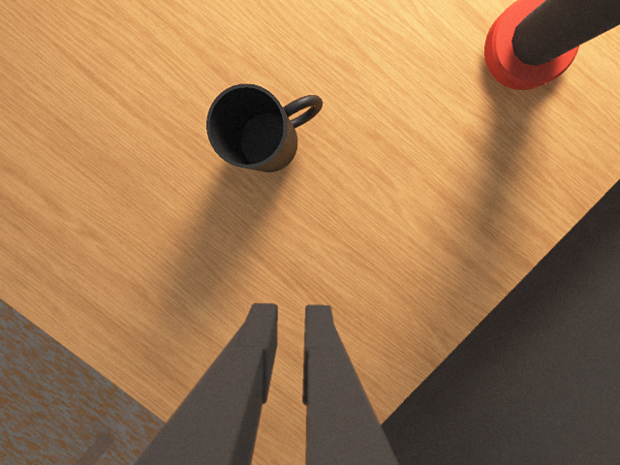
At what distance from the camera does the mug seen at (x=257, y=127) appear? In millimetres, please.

387 mm from the camera.

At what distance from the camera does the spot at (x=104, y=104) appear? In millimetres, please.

396 mm from the camera.

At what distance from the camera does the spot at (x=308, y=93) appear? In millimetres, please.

383 mm from the camera.

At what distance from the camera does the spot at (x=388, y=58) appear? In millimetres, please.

373 mm from the camera.

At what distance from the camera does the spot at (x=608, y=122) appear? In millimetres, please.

371 mm from the camera.

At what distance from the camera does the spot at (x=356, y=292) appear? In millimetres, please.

414 mm from the camera.

